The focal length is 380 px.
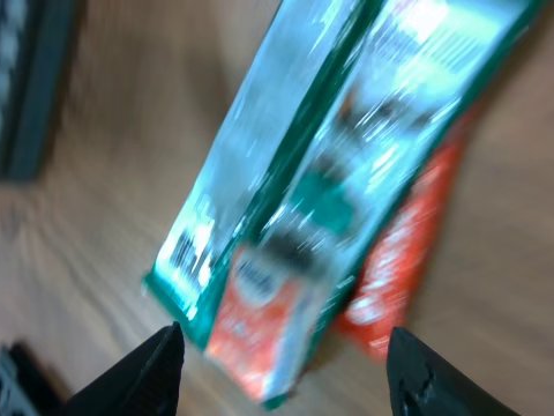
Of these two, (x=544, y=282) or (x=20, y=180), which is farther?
(x=20, y=180)

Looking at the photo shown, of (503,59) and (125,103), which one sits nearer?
(503,59)

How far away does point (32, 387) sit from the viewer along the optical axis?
36.7 cm

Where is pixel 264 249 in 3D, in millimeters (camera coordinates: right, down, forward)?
(-7, 25, 233)

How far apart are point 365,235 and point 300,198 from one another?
45mm

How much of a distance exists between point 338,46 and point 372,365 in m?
0.180

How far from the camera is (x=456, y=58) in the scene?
173 mm

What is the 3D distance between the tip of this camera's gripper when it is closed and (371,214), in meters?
0.114

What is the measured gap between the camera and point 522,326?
171 millimetres

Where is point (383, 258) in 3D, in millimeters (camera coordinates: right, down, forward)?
(56, 26, 194)

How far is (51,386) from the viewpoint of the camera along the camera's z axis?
377 mm

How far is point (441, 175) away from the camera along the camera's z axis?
184 mm

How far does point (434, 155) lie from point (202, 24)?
0.678 feet

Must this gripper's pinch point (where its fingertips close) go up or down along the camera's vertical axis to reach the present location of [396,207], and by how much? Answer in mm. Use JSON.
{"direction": "up", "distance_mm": 35}

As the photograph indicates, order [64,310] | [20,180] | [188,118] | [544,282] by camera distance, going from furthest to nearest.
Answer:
1. [20,180]
2. [64,310]
3. [188,118]
4. [544,282]

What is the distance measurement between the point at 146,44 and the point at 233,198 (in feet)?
0.578

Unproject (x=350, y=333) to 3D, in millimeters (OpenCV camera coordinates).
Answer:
(40, 68, 202)

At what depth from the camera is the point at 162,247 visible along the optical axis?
0.912 ft

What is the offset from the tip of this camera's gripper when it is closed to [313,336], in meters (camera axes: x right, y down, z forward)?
(0.018, 0.037, 0.113)

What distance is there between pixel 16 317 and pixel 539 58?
20.52 inches

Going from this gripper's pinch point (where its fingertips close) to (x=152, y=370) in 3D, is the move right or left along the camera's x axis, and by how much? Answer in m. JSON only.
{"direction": "left", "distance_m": 0.026}

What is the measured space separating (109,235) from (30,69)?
18.9 centimetres

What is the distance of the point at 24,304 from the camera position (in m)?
0.413

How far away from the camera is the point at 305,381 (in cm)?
22.9

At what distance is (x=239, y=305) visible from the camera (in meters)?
0.209

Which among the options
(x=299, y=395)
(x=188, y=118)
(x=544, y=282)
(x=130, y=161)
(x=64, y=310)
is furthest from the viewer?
(x=64, y=310)

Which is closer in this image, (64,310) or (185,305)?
(185,305)
